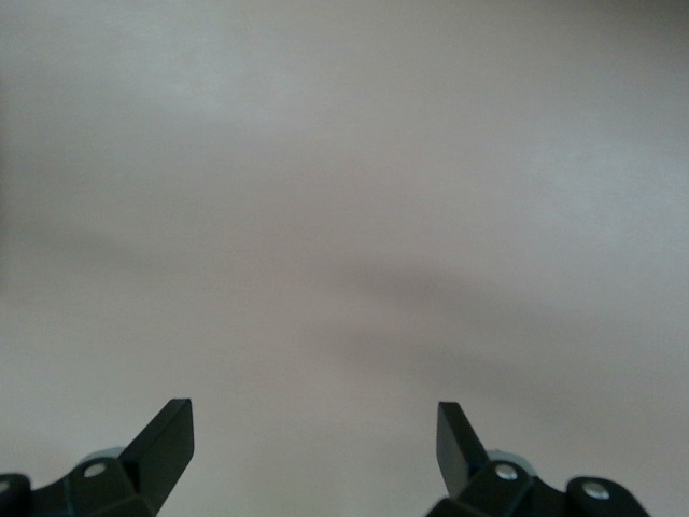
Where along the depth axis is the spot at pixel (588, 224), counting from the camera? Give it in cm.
I'd estimate 49.4 cm.
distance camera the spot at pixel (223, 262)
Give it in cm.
Looks like 49.1 cm.
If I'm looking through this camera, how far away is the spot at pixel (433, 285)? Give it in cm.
It's 50.5 cm away.
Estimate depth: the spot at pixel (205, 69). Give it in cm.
It's roughly 44.4 cm from the lens.
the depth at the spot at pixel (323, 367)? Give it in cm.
Its depth is about 52.4 cm.
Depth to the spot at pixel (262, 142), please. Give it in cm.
Roughly 46.2 cm from the viewpoint.
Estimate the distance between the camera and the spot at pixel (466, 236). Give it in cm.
Around 49.2 cm.
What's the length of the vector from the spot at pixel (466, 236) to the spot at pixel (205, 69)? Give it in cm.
My estimate is 34.6 cm.
